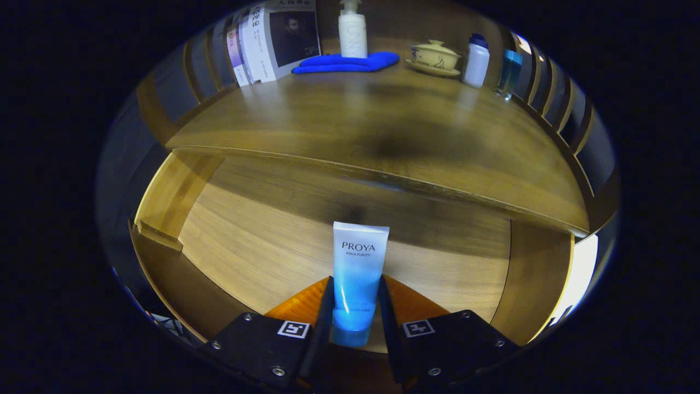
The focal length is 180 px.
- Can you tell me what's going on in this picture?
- A gripper holds a blue and white PROYA tube over an open wooden drawer, with a pump bottle, a blue cloth, a lidded cup and other bottles on the surface above.
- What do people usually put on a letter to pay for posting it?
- A postage stamp
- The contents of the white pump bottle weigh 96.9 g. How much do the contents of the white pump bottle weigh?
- 96.9 g
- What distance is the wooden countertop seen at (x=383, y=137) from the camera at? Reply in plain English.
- The camera is 0.095 m from the wooden countertop seen at (x=383, y=137).
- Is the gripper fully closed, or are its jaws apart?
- Jaws apart, around a tube
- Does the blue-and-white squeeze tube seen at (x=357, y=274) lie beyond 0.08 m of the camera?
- Yep.
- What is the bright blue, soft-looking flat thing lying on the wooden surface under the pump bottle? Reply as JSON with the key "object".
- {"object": "folded cloth"}
